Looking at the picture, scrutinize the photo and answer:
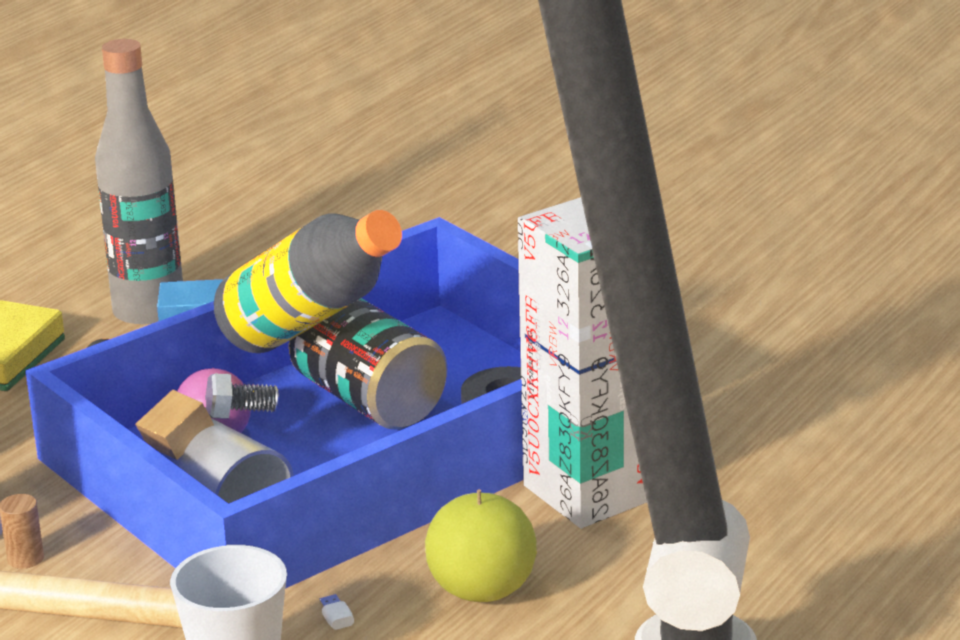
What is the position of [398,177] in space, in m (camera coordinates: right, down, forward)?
(-0.074, -0.130, 2.198)

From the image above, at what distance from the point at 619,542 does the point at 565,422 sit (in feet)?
0.301

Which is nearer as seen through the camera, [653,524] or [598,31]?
[598,31]

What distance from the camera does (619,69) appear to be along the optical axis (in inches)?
51.85

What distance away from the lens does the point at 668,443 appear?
4.640 feet

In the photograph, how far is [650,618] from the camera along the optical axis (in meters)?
1.523

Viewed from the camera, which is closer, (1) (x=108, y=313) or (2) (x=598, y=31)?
(2) (x=598, y=31)

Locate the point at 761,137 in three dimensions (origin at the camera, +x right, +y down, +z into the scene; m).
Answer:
(0.263, -0.171, 2.253)

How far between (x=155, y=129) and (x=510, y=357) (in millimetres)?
334

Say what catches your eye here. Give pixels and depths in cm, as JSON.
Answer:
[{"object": "bottle", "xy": [304, 279], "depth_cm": 170.5}, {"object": "USB stick", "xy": [336, 612], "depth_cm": 158.3}]

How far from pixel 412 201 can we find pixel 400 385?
16.10 inches

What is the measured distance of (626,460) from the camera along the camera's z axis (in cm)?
167.6

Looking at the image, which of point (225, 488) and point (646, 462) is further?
point (225, 488)

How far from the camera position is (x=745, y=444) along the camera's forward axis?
5.809ft

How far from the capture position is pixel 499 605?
62.98 inches

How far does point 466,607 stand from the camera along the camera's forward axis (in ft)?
5.245

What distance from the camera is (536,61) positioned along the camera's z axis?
2.433 meters

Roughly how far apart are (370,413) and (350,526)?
14.9cm
